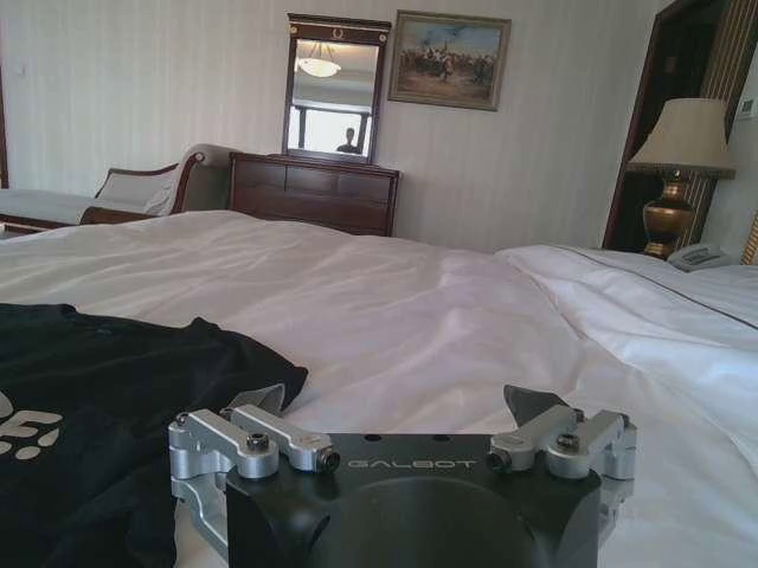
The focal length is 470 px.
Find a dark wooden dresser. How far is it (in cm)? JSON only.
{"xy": [348, 198], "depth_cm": 313.1}
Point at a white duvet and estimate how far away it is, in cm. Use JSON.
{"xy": [411, 334], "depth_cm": 65.8}
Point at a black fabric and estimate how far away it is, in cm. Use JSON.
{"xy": [90, 502], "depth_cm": 27.1}
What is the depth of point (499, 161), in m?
3.45
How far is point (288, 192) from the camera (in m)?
3.17
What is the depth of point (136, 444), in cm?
30.5
